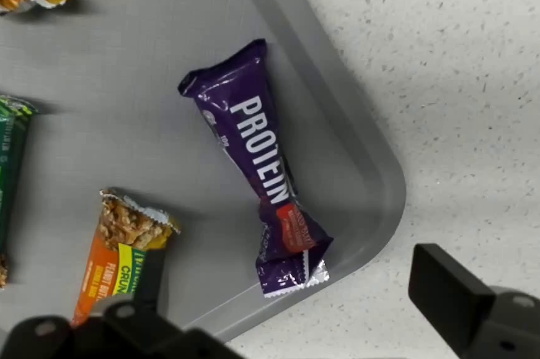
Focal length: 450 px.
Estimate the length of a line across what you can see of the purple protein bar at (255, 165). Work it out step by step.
Actual size ≈ 14.0 cm
Edge pixels: (221, 63), (297, 289)
Size in pixels = sqrt((297 - 221)^2 + (289 - 63)^2) = 238 px
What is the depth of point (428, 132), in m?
0.269
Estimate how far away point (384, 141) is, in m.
0.253
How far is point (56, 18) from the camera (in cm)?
22.5
